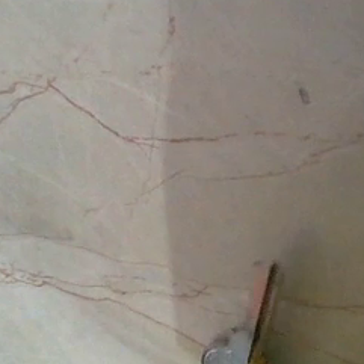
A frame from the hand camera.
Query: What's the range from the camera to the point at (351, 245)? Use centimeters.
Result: 8 centimeters.
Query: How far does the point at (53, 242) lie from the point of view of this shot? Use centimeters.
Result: The camera is 11 centimeters from the point at (53, 242).
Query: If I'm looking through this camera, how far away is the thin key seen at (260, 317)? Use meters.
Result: Around 0.09 meters.
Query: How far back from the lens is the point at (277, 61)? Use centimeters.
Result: I'd estimate 7 centimeters.
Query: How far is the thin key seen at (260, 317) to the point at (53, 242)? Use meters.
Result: Around 0.04 meters.
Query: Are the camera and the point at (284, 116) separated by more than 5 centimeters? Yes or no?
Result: Yes
